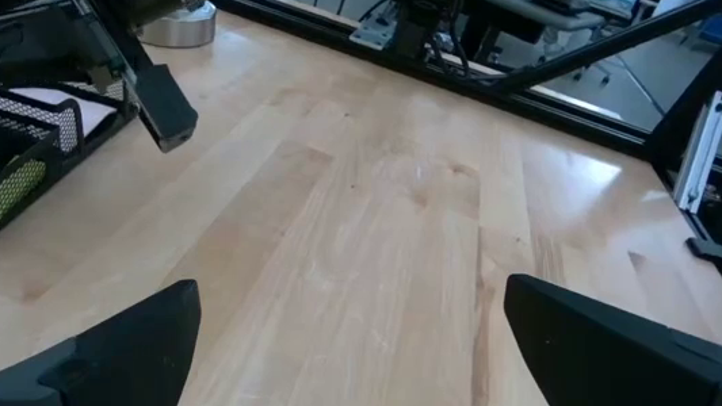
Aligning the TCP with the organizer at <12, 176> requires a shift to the left.
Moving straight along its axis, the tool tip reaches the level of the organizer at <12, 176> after 14.7 cm.
